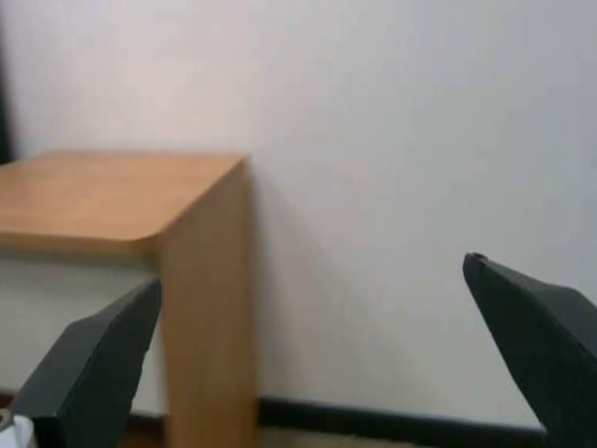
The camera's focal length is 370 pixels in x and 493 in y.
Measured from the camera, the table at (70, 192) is forty-six centimetres away.
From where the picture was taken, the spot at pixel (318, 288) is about seventy centimetres away.
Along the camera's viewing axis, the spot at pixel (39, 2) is sixty-five centimetres out.
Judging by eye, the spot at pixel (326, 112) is sixty-three centimetres from the camera.
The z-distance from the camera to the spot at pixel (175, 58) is sixty-four centimetres.
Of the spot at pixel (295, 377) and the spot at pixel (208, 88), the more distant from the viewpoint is the spot at pixel (295, 377).
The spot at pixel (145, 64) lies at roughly sixty-five centimetres from the camera.
